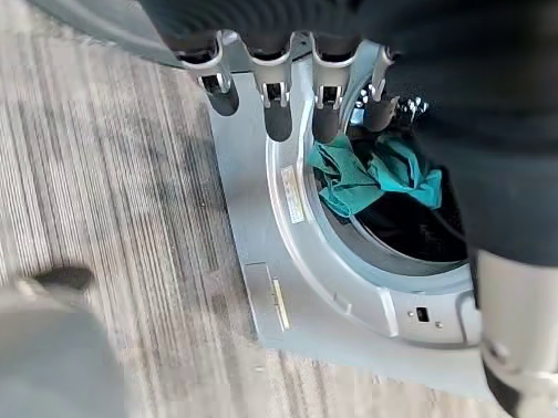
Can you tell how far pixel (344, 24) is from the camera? 2.8 inches.
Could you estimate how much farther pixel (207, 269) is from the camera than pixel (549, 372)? 23.2 inches.
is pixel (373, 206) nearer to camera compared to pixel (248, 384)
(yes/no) Yes.
